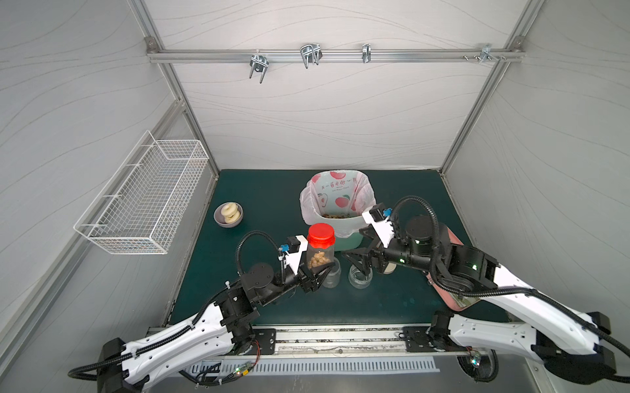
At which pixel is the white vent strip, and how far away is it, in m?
(392, 365), 0.714 m
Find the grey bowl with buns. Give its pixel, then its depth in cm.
(228, 215), 98.5 cm
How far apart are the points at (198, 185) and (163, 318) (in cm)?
50.1
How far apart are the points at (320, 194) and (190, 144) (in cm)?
46.5
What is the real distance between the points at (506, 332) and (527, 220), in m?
0.418
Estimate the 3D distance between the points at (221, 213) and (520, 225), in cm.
109.6
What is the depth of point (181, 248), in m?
0.959
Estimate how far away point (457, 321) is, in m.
0.638
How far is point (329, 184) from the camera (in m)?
0.904
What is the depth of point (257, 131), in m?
1.083
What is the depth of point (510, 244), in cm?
78.4
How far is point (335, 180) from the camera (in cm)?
89.7
